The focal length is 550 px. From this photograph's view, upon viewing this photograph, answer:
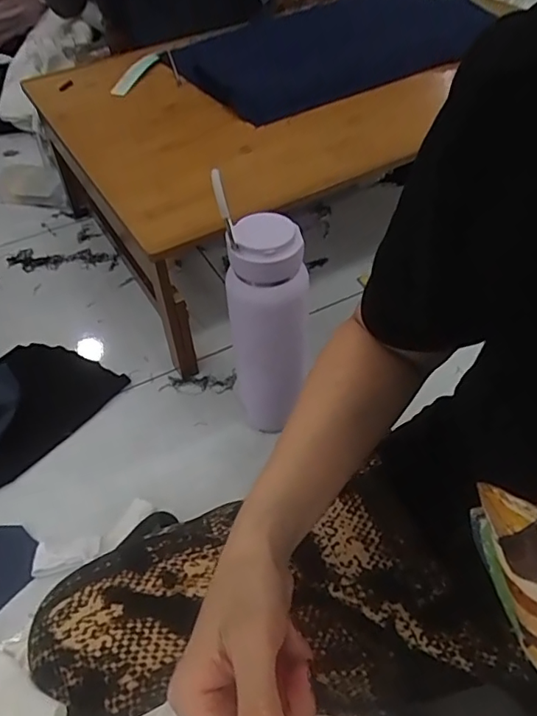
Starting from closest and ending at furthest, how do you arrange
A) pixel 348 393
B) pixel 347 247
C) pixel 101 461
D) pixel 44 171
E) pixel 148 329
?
1. pixel 348 393
2. pixel 101 461
3. pixel 148 329
4. pixel 347 247
5. pixel 44 171

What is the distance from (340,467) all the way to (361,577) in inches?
4.10

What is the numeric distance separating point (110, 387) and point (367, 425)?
406 millimetres

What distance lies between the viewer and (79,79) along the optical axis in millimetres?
775

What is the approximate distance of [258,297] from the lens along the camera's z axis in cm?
49.2

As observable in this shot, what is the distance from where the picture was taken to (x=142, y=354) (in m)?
0.720

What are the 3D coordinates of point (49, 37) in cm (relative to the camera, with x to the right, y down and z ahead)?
(-48.1, -70.3, 120.8)

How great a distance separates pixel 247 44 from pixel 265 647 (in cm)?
82.1

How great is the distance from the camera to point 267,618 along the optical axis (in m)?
0.253

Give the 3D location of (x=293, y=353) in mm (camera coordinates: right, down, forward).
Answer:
(26, -5, 579)

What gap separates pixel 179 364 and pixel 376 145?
1.153 feet

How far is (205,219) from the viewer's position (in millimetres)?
562

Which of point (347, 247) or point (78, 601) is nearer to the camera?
point (78, 601)

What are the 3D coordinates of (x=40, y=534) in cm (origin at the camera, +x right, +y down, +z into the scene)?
(-23.3, 18.0, 55.7)

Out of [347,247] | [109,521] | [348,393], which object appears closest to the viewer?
[348,393]

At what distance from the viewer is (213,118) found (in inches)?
27.26

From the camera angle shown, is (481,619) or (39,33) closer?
(481,619)

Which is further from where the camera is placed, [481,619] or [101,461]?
[101,461]

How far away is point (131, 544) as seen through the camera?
1.774 feet

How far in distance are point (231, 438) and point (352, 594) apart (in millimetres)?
273

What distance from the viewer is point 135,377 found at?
0.698 m

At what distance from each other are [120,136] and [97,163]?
0.077m

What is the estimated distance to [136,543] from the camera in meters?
0.540
